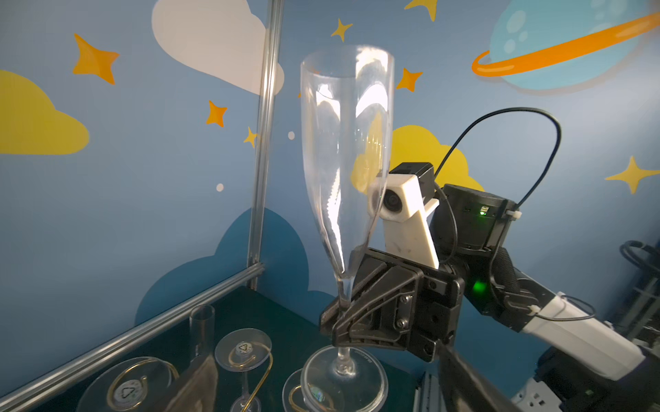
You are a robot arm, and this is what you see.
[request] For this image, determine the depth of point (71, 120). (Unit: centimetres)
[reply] 39.4 centimeters
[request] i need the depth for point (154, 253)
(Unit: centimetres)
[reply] 59.6 centimeters
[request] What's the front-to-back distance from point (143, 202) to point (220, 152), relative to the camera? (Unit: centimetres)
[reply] 14.3 centimeters
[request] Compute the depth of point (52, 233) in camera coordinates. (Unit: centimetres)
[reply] 41.5 centimeters
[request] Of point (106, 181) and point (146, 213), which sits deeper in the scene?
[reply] point (146, 213)
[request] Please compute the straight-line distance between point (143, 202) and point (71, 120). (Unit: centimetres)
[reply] 18.2 centimeters
